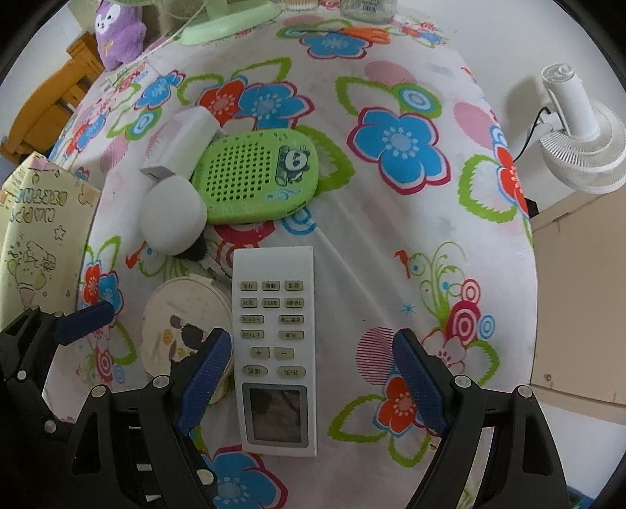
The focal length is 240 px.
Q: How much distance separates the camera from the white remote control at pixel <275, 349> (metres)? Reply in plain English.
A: Around 0.117 metres.
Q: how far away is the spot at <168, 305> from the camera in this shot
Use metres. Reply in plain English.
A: Somewhere near 0.136 metres.
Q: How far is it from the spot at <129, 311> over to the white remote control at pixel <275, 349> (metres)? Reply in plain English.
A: roughly 0.125 metres
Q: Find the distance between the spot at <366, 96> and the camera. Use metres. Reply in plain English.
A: About 0.167 metres.
